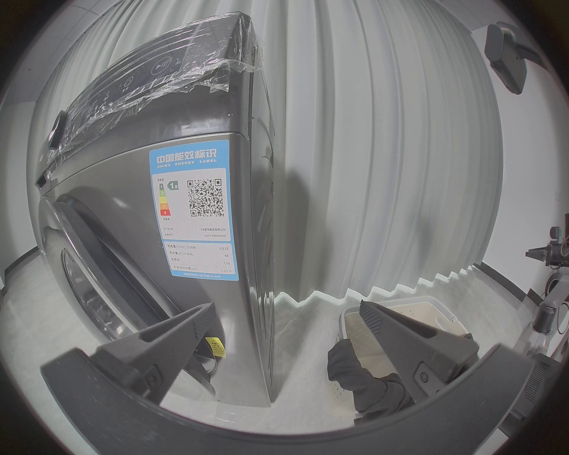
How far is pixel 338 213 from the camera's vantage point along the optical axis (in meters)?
0.714

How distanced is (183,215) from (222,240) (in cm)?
3.6

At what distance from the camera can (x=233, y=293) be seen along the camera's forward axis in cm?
13.1

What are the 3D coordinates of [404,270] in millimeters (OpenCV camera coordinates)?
(811, 295, 862)

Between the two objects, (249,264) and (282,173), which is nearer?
(249,264)

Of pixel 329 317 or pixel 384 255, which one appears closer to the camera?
pixel 329 317

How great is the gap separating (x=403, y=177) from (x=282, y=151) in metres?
0.648

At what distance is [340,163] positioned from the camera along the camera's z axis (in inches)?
25.50

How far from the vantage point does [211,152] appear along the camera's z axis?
91mm

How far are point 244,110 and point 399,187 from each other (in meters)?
0.830

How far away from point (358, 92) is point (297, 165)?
44.3cm

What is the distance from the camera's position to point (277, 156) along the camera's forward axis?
60.3 centimetres

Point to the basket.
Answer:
(436, 309)

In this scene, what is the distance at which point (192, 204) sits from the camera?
0.102m

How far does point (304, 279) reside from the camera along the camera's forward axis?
0.765m

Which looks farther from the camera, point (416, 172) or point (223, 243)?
point (416, 172)

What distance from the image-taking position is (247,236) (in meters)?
0.123

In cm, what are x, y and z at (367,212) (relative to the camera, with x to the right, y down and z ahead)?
(42.8, -7.7, 73.9)
